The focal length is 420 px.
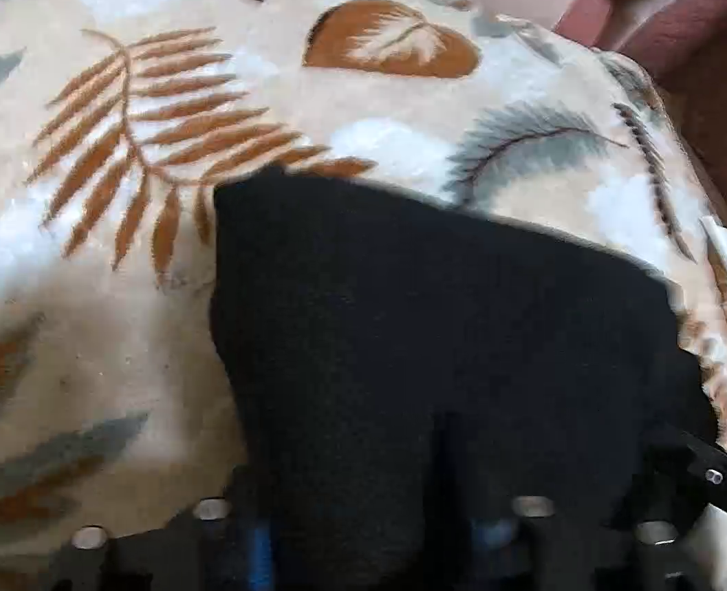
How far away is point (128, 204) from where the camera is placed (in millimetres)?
134

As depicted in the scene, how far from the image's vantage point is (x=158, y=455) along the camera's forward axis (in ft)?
0.34

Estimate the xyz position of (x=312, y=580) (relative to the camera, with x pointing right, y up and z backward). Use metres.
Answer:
(-0.013, -0.068, -0.085)

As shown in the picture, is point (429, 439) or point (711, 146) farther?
point (711, 146)

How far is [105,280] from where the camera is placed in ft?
0.39

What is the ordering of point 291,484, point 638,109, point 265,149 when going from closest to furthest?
point 291,484, point 265,149, point 638,109

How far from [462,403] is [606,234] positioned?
6.95 inches

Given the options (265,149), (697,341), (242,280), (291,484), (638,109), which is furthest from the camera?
(638,109)

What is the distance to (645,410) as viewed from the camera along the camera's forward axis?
0.16 m

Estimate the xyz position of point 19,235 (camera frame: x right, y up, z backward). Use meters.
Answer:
(-0.122, 0.023, -0.113)

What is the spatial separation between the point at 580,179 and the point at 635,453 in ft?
0.60

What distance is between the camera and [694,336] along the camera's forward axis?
23.6 cm

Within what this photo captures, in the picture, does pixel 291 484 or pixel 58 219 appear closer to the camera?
pixel 291 484

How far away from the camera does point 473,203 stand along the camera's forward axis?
0.654 ft

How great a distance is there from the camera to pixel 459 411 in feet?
0.41

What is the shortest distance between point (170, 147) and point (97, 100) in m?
0.05

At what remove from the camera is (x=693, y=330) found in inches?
9.34

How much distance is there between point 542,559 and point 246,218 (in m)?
0.12

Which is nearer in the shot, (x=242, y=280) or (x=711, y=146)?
(x=242, y=280)

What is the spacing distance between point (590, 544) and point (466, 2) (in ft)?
1.52

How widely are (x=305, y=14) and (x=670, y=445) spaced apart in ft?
1.03

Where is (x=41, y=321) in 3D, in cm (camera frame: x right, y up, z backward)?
(-10.2, -0.7, -10.6)

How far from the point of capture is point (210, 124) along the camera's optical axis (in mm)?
162
